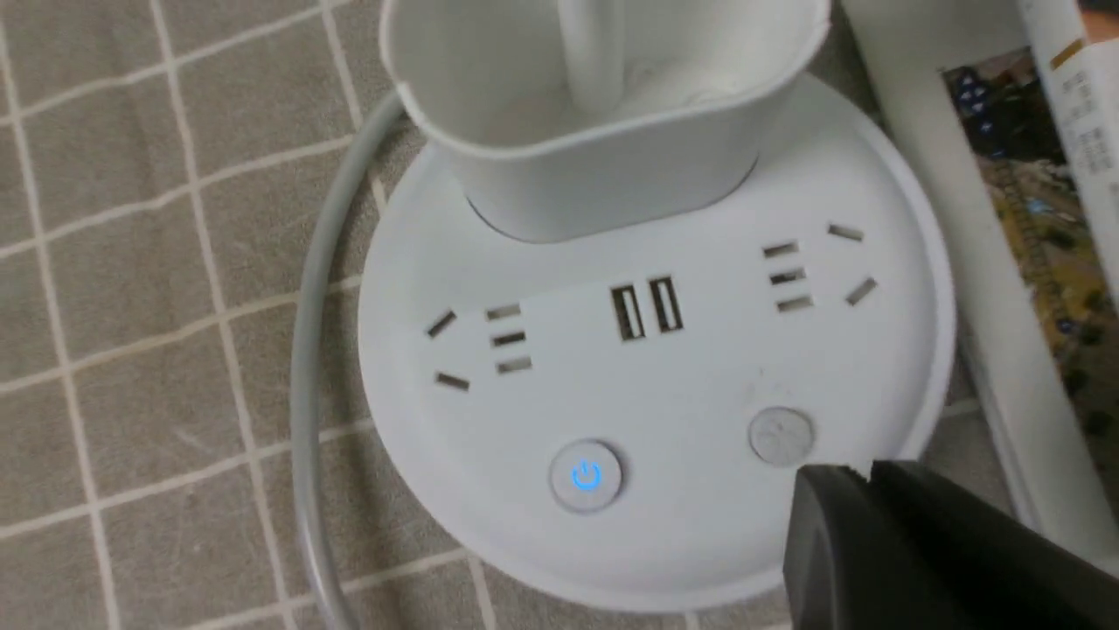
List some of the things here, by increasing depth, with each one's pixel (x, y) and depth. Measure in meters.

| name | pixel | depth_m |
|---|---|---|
| white round power strip | [627, 418] | 0.170 |
| white box | [913, 52] | 0.197 |

